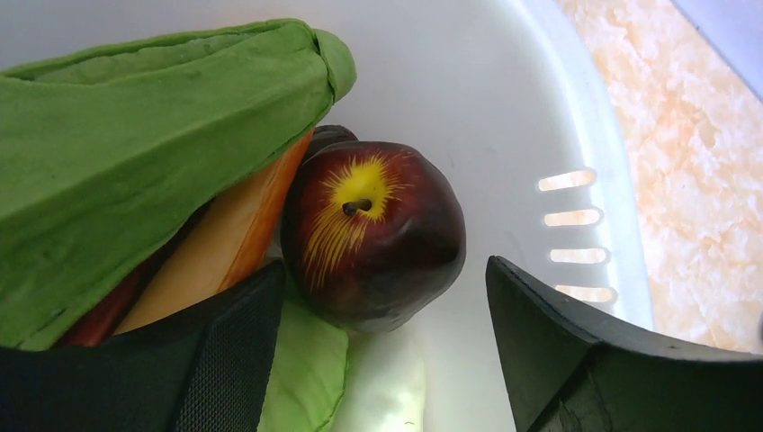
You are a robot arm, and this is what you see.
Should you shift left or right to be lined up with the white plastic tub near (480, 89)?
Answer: right
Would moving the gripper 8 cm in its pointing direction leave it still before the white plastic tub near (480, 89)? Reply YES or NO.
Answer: YES
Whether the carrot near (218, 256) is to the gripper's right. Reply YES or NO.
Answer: NO
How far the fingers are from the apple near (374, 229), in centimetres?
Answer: 2.7
